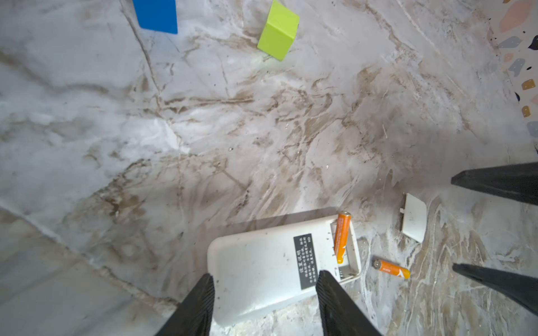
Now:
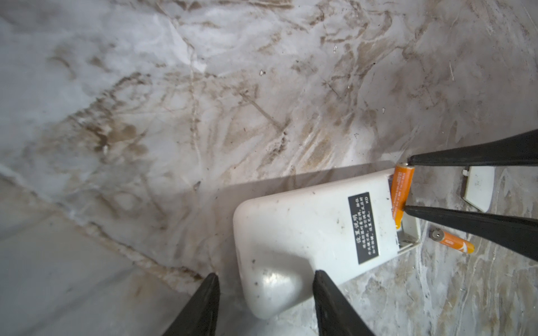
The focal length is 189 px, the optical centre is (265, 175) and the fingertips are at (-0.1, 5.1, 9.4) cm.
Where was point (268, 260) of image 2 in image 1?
[228, 281]
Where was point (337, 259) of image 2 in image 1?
[282, 285]
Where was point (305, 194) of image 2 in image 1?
[260, 234]
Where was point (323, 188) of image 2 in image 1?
[274, 229]
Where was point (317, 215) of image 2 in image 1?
[267, 250]
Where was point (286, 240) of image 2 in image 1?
[242, 267]
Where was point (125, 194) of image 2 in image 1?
[129, 245]
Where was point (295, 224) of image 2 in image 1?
[250, 256]
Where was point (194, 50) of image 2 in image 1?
[181, 139]
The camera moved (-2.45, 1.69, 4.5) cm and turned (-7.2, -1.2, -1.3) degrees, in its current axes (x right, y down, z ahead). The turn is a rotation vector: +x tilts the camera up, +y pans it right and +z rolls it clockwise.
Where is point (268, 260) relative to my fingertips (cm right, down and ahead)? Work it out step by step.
Same point in image 1: (228, 281)
Lens distortion: small
With the camera's turn undone = (228, 281) rotated by (7.2, 1.2, 1.3) degrees = (232, 251)
Parallax in x = 232 − 268 = -36 px
Pixels from centre = 232 − 265 = -33 px
Depth = (focal length × move right − pixels from centre × move ahead) ÷ parallax = (189 × (-2.45) − (-33) × 4.5) ÷ (-36) = (-463.05 − (-148.5)) ÷ (-36) = -314.55 ÷ (-36) = 8.7 cm
Right of the camera ≈ 0.2 cm
Down from the camera ≈ 3.6 cm
From the fingertips = (right, down, depth) − fingertips = (0.2, 3.6, 8.7) − (-0.1, 5.1, 9.4) = (0.3, -1.5, -0.7) cm
Would the fingertips close on that exact spot? maybe
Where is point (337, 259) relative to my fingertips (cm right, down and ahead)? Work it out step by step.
Same point in image 1: (282, 285)
Lens distortion: small
With the camera's turn undone = (282, 285) rotated by (7.2, 1.2, 1.3) degrees = (283, 256)
Parallax in x = 283 − 337 = -54 px
Pixels from centre = 283 − 265 = 18 px
Depth = (focal length × move right − pixels from centre × move ahead) ÷ parallax = (189 × (-2.45) − 18 × 4.5) ÷ (-54) = (-463.05 − 81) ÷ (-54) = -544.05 ÷ (-54) = 10.1 cm
Right of the camera ≈ 3.9 cm
Down from the camera ≈ 4.2 cm
From the fingertips = (right, down, depth) − fingertips = (3.9, 4.2, 10.1) − (-0.1, 5.1, 9.4) = (4.0, -0.9, 0.7) cm
Would the fingertips close on that exact spot? maybe
